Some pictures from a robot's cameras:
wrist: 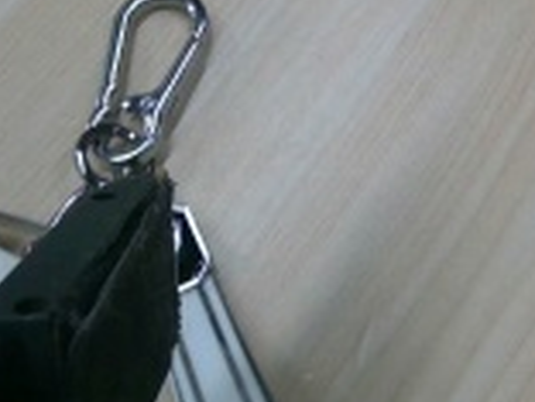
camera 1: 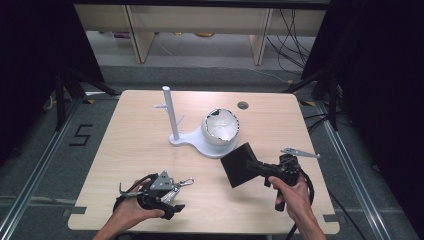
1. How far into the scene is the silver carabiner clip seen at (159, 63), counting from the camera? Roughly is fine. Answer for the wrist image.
175 millimeters.
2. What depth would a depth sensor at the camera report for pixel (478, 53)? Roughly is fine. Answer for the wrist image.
170 millimeters.
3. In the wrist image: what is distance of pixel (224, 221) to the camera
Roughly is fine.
160 millimeters.
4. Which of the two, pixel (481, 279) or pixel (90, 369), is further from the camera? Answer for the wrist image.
Pixel (481, 279).
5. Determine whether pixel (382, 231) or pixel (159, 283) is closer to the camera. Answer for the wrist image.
Pixel (159, 283).
